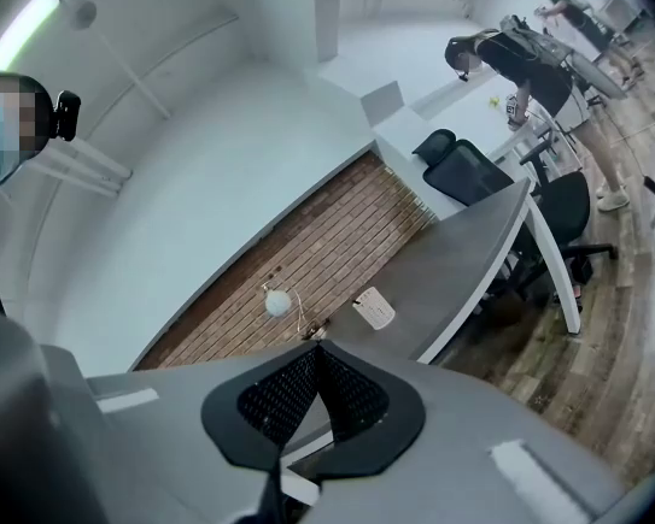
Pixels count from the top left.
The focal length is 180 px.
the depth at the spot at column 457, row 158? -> 86.4 centimeters
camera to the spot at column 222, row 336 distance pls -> 107.1 centimeters
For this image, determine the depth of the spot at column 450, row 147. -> 87.6 centimeters
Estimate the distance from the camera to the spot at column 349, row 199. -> 115.9 centimeters
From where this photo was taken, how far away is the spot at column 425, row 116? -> 118.9 centimeters
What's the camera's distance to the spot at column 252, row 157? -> 103.4 centimeters
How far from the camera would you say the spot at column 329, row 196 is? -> 115.9 centimeters
